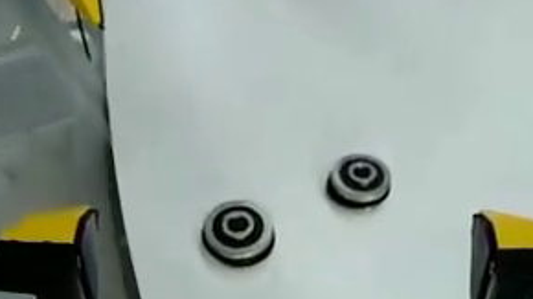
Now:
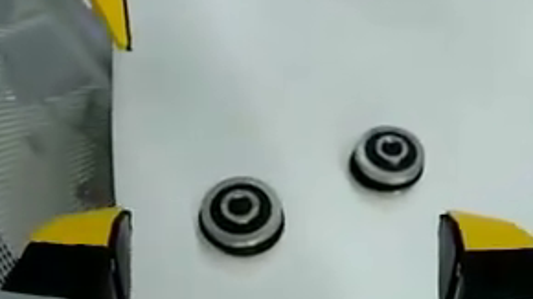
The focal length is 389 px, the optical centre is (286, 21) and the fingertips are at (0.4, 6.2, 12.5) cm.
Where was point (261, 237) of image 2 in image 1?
[256, 250]
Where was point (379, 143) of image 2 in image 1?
[351, 169]
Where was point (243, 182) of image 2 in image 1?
[239, 204]
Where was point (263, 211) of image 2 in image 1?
[257, 229]
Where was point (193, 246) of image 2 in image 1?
[198, 258]
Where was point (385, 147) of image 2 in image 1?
[356, 171]
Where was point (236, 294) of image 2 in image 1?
out of view
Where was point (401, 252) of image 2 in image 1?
[376, 264]
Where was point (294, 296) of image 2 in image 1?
out of view
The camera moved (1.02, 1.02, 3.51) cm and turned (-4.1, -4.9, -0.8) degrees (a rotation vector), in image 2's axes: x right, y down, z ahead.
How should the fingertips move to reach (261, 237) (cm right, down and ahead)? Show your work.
Same point in image 1: (256, 250)
Lens distortion: too large to triangulate
Depth ≈ 16.7 cm
Right of the camera ≈ -1.2 cm
Down from the camera ≈ 10.4 cm
From the fingertips = (right, down, depth) - fingertips = (-1.2, 10.4, 16.7) - (0.4, 6.2, 12.5) = (-1.6, 4.2, 4.2) cm
Is that point where the fingertips would close? no
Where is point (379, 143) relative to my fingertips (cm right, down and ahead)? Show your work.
Same point in image 1: (351, 169)
Lens distortion: small
Corrected for the turn = (351, 169) rotated by (4.1, 4.9, 0.8) degrees = (382, 141)
Shift in x = 382 - 379 = 3 px, too small to triangulate
Depth ≈ 21.3 cm
Right of the camera ≈ 5.4 cm
Down from the camera ≈ 7.1 cm
From the fingertips = (right, down, depth) - fingertips = (5.4, 7.1, 21.3) - (0.4, 6.2, 12.5) = (5.0, 0.9, 8.8) cm
Is that point where the fingertips would close? no
